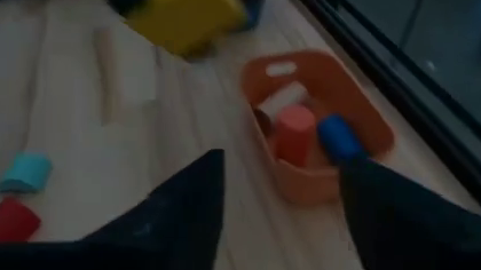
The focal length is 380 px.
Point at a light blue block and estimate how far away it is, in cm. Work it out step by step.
Pixel: (24, 179)
Opposite edges: (24, 193), (26, 153)
Apparent span = √((26 - 24)² + (193 - 153)²) = 40 px
Real span ≈ 3.5 cm
Distance = focal length × real span / apparent span = 380 × 3.5 / 40 = 33.2 cm
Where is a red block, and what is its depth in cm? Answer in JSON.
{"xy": [9, 224], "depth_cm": 28.2}
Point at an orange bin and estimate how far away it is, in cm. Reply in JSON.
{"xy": [307, 184], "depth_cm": 29.4}
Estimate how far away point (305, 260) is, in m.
0.288
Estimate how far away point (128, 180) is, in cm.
33.8
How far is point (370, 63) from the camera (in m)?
0.460
